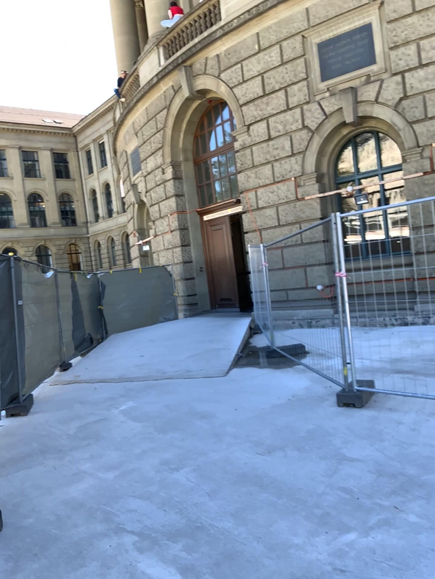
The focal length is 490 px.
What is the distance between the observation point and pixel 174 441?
14.2 ft

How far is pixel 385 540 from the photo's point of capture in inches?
97.4

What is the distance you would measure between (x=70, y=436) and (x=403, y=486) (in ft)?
10.1

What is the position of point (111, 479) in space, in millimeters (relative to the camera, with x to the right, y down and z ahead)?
(-797, 1425, 3600)

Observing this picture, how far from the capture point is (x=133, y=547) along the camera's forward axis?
8.66ft

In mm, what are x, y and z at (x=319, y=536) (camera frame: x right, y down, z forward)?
(535, 1316, 2566)

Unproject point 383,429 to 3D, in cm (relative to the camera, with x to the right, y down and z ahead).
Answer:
(138, 119, 407)

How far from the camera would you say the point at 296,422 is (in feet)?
14.7

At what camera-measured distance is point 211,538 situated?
2648mm

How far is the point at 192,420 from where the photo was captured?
4852 millimetres

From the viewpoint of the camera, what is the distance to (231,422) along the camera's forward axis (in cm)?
466

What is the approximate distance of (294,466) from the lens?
3.52 m

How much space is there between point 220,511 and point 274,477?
0.56 metres

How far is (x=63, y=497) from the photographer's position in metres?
3.36
